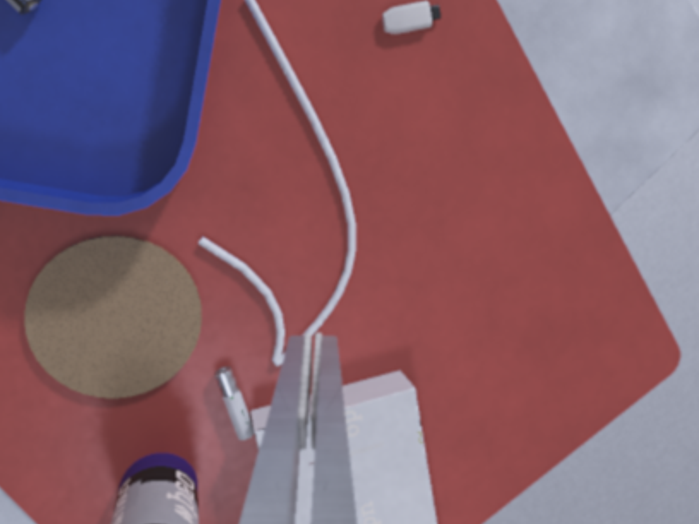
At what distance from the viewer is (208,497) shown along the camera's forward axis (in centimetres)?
37.8

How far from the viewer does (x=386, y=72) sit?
35.1 cm

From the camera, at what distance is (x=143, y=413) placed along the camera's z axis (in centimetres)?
35.7

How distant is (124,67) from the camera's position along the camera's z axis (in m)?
0.314

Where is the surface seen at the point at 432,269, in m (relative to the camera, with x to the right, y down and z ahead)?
(0.052, 0.004, 0.383)

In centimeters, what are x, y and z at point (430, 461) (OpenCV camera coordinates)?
(5.4, 13.2, 41.0)

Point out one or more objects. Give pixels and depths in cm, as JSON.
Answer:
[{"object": "plug", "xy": [410, 17], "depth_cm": 34.1}, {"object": "coaster", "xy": [113, 317], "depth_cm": 33.8}, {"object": "box", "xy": [379, 490], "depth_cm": 37.2}, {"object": "battery", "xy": [233, 403], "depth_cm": 35.8}]

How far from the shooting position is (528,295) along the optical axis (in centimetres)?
40.3

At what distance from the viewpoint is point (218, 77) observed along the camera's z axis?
32.9 centimetres

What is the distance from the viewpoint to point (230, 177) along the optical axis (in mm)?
342

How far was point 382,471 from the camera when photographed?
0.370m
